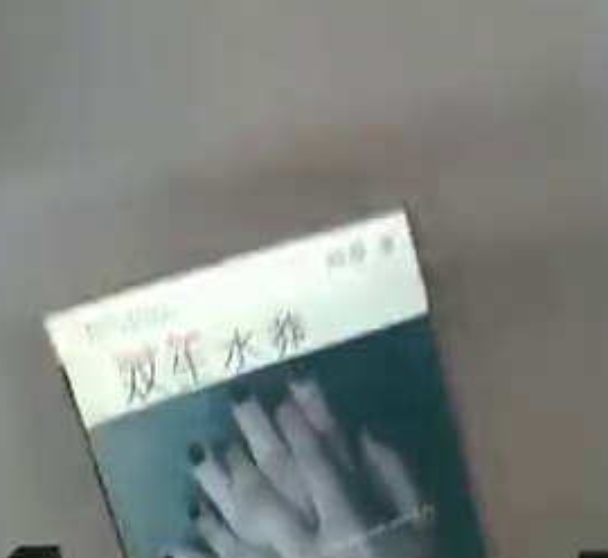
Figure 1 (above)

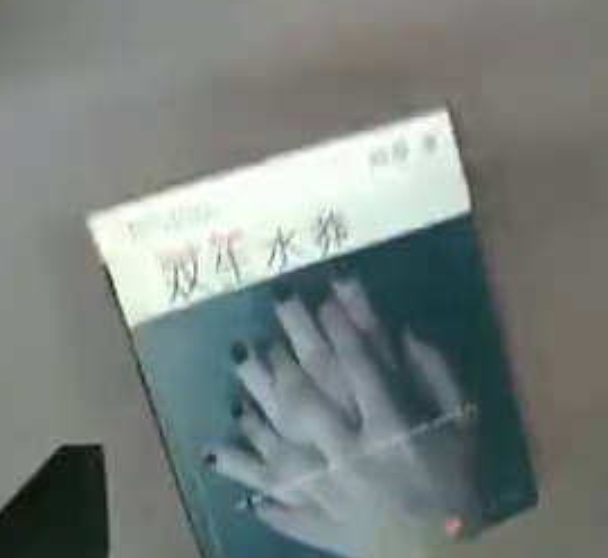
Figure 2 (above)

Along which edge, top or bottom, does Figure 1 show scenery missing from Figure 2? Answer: Top
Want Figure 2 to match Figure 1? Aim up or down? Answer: Up
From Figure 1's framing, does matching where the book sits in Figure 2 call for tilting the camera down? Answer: Yes
